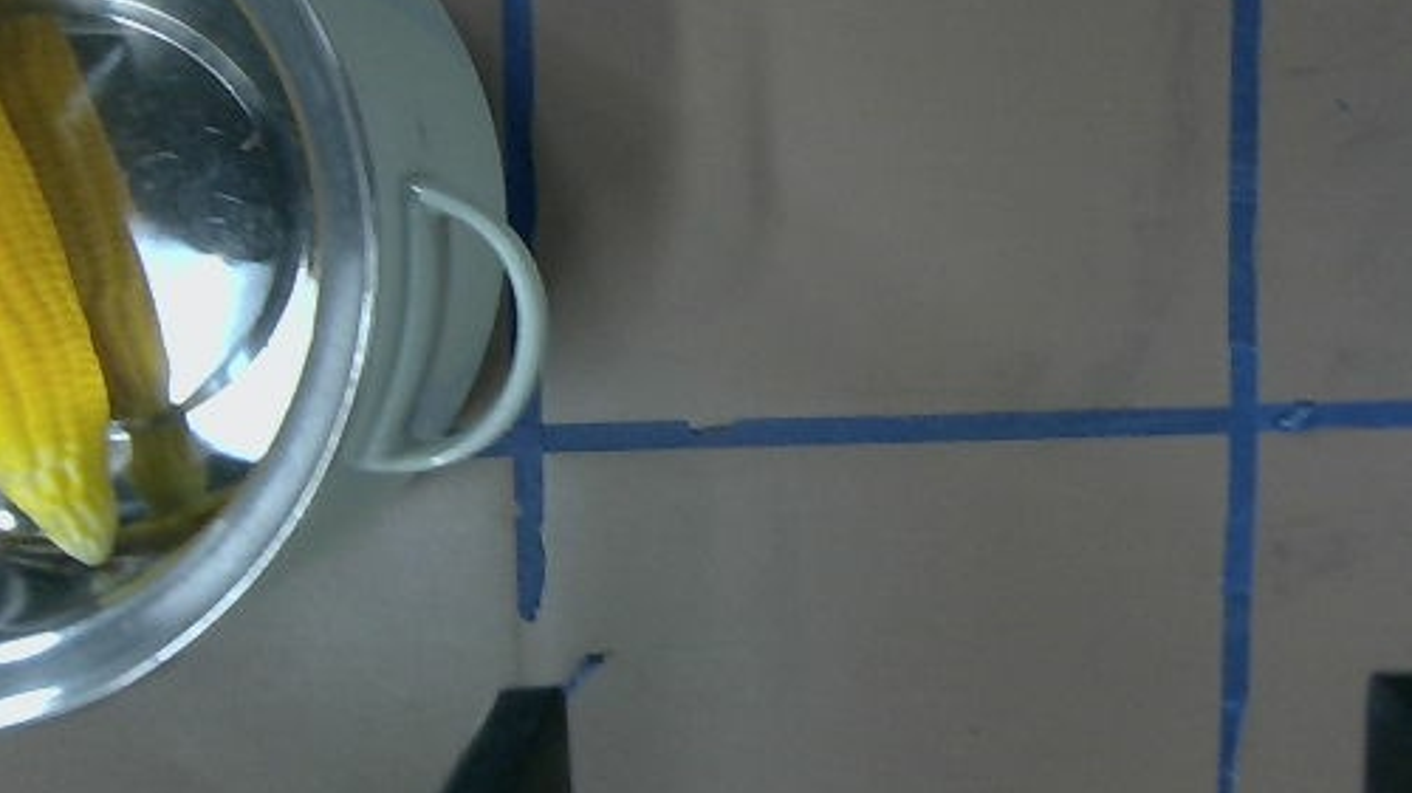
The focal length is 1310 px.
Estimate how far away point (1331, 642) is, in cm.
45.8
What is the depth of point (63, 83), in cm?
38.7
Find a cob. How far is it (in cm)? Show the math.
Pixel: (38, 77)
Endpoints: (18, 16), (188, 504)
Size in pixels = sqrt((188 - 18)^2 + (504 - 16)^2) = 517 px
True size: about 15.1 cm
Depth = focal length * true size / size in pixels = 1310 * 15.1 / 517 = 38.3 cm
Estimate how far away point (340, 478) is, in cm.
31.1
